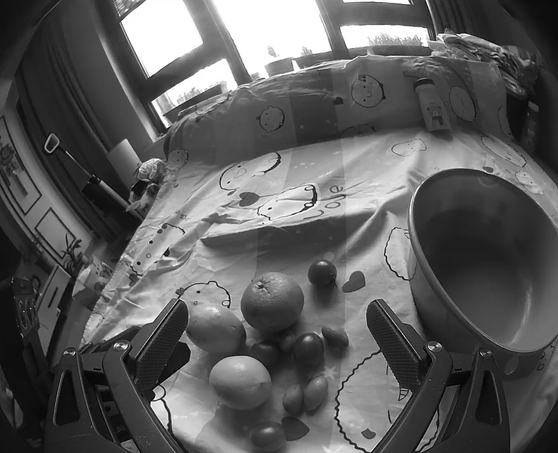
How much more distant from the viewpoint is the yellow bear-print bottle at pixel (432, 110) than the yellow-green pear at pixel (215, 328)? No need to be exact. Approx. 14 cm
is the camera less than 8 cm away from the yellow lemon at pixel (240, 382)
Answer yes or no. No
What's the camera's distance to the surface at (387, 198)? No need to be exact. Approx. 25 cm
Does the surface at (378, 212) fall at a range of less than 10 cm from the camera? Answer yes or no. No
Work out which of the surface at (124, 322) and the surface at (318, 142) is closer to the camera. The surface at (124, 322)
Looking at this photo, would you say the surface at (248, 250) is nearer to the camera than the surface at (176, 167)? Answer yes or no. Yes
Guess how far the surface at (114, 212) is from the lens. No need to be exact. Approx. 112 cm
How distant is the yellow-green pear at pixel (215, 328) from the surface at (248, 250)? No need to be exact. Approx. 13 cm
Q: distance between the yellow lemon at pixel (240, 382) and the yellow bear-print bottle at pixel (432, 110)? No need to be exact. Approx. 60 cm
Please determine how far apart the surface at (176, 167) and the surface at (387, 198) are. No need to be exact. Approx. 62 cm
